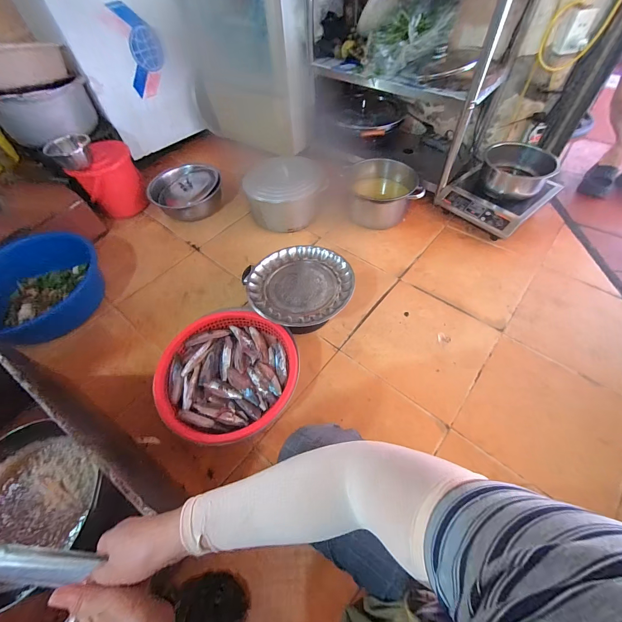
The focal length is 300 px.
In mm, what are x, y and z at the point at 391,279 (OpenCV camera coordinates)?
(318, -122, 1168)

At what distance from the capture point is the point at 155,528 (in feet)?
1.093

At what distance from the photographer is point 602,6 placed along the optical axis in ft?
3.392

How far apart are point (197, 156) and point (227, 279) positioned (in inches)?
43.56

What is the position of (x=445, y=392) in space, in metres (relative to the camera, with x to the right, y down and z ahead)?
(0.413, 0.251, 0.913)

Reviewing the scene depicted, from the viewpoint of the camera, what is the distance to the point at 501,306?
1.082m

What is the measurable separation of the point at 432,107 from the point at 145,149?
159.0cm

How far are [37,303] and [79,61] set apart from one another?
1.145 metres

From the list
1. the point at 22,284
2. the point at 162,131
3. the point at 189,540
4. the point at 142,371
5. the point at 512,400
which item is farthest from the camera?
the point at 162,131

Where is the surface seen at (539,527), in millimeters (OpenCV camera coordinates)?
(125, 118, 162)

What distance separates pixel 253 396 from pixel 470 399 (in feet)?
2.127

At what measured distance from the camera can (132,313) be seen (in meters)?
1.169

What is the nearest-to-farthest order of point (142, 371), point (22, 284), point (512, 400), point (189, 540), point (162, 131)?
point (189, 540) → point (512, 400) → point (142, 371) → point (22, 284) → point (162, 131)

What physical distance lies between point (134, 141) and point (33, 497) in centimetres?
171.9

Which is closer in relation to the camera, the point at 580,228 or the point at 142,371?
the point at 142,371

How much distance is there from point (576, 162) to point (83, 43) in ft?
8.204

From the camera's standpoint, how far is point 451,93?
1113 mm

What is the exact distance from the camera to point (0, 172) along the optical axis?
1463 millimetres

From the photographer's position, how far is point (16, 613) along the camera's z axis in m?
0.683

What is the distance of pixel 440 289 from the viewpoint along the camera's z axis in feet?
3.717

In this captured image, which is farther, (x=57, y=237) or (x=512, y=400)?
(x=57, y=237)

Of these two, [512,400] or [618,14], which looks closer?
[512,400]

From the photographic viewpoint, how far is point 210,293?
1.193 metres
